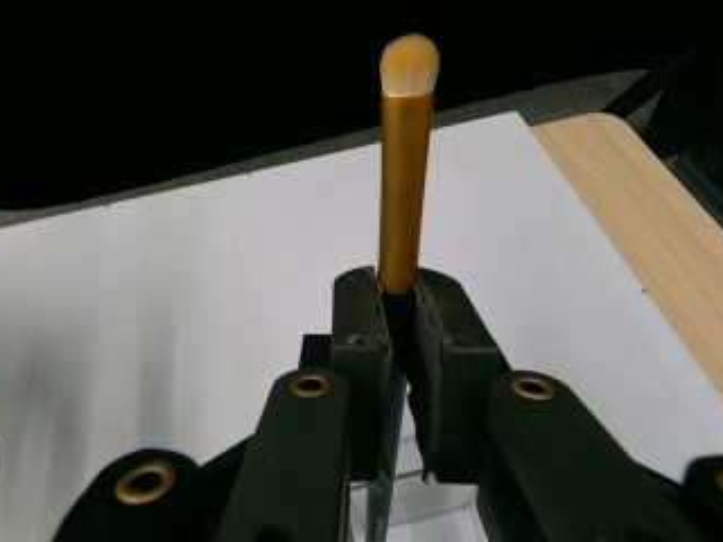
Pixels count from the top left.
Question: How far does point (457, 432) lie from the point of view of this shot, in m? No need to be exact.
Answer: 0.07

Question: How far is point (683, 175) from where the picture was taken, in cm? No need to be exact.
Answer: 136

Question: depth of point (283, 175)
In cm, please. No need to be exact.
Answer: 42

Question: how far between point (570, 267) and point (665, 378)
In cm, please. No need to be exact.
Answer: 9

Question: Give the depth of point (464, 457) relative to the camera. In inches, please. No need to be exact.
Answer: 3

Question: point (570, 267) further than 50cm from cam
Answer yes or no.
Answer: no

